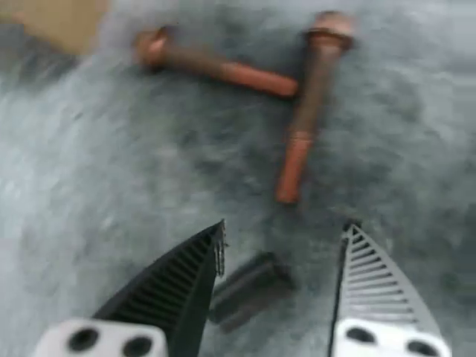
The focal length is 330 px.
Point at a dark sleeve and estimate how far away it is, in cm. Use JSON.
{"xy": [250, 291], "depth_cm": 13.6}
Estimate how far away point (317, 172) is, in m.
0.14
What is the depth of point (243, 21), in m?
0.15
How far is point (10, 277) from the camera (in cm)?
19.1
